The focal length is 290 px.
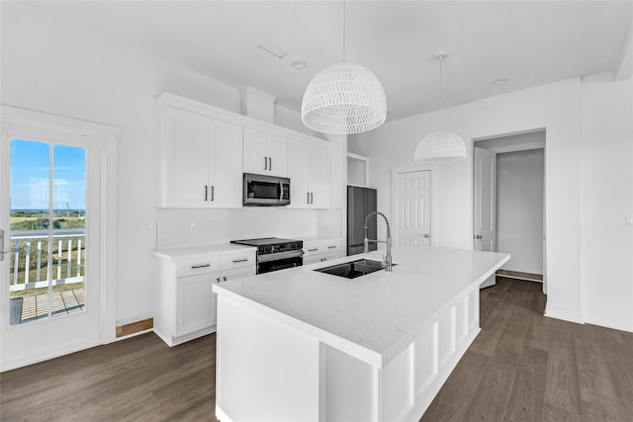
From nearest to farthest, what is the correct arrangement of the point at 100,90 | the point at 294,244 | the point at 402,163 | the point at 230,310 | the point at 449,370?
the point at 230,310, the point at 449,370, the point at 100,90, the point at 294,244, the point at 402,163

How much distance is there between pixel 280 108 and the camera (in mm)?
4438

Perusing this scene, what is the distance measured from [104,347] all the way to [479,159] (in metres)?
5.33

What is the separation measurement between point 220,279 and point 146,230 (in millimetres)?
912

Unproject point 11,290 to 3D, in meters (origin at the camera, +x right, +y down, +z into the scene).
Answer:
(-2.47, 0.64, 2.38)

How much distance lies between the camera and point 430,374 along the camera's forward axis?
6.52ft

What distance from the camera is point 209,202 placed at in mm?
3215

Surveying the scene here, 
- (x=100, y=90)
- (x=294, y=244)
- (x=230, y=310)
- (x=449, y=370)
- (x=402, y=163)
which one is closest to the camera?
(x=230, y=310)

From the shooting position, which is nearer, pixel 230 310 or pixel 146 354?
pixel 230 310

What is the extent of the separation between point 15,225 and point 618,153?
5958 mm

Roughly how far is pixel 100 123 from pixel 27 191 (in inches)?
32.2

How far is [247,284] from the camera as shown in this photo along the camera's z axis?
5.65 ft

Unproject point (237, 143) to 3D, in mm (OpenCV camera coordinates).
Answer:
(-923, -790, 3445)

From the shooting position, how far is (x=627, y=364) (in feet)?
8.16

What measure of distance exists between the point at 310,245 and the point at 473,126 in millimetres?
2966

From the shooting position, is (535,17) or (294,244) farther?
(294,244)

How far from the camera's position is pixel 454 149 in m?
2.73

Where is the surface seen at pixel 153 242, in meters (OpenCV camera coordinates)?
(-1.71, 0.33, 3.09)

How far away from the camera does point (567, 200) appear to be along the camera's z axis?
3572 millimetres

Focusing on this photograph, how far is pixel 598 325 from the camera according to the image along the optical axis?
3344 millimetres

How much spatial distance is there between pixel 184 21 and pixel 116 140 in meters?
1.28

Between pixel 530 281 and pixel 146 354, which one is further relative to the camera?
pixel 530 281

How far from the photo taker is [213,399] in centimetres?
199
